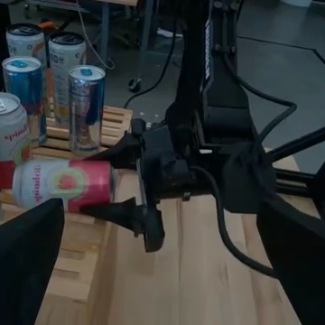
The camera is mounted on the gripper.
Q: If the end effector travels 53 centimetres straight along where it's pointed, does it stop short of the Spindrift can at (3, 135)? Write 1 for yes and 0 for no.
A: 0
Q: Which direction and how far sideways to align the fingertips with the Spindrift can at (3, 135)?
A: 17.9 centimetres left
